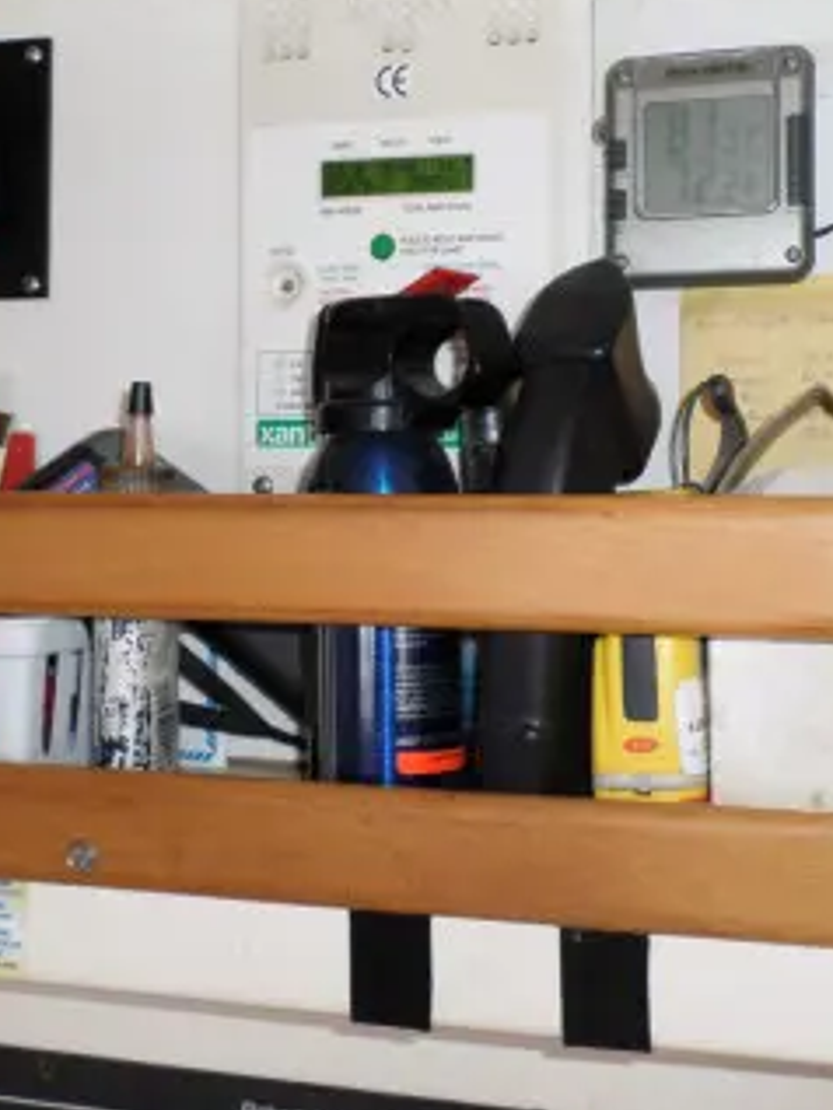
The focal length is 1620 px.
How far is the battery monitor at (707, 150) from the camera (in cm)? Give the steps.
Opposite edges: (704, 50), (703, 285)
Actual size across the line of sight: about 8.3 cm
Size in the image = sqrt((704 - 703)^2 + (285 - 50)^2) = 235 px
Distance from the camera = focal length * actual size / size in the image = 1620 * 8.3 / 235 = 57.2 cm
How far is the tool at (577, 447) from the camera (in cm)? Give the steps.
Opposite edges: (604, 258), (523, 794)
Actual size across the line of sight: about 17.9 cm
Size in the image = sqrt((604 - 523)^2 + (794 - 258)^2) = 542 px
Distance from the camera = focal length * actual size / size in the image = 1620 * 17.9 / 542 = 53.5 cm
